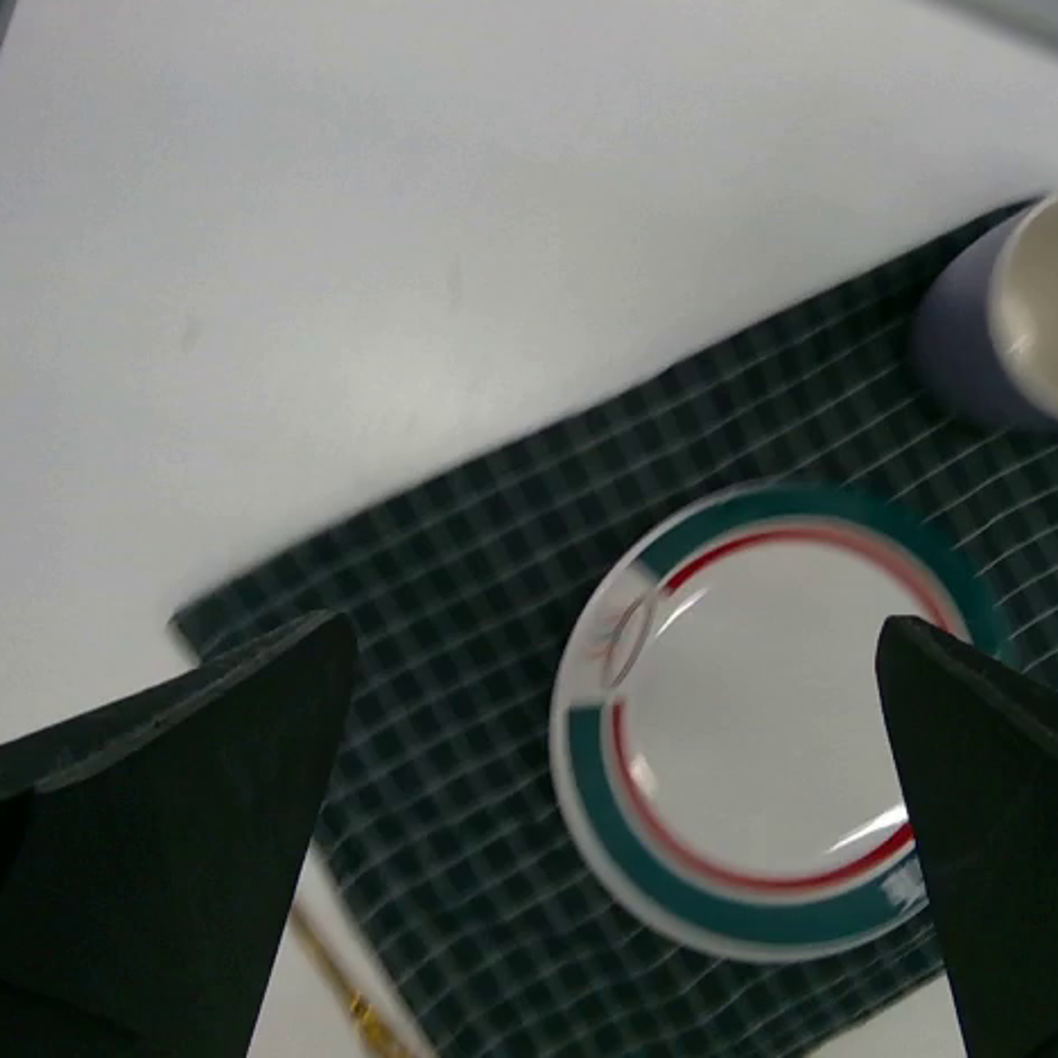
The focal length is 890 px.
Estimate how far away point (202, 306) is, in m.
0.352
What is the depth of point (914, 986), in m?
0.391
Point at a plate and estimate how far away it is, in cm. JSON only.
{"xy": [760, 697], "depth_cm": 37.9}
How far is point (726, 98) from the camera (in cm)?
37.5
